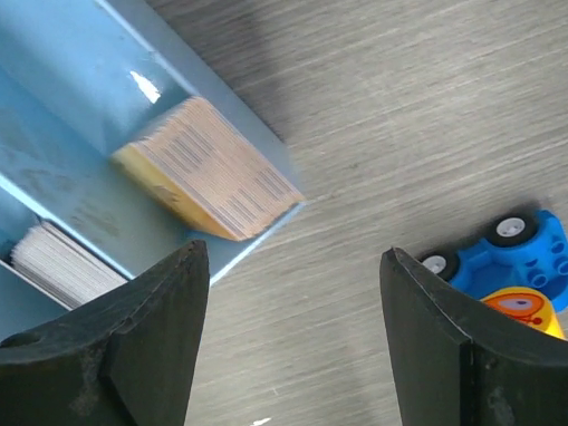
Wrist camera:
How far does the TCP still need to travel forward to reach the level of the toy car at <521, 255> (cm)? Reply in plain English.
Ignoring sideways offset, the toy car at <521, 255> is ahead of the fingertips along the gripper's axis by 5.9 cm.
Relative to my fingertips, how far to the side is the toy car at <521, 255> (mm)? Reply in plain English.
Centering the tool tip on the toy car at <521, 255> calls for a sideways translation of 121 mm right.
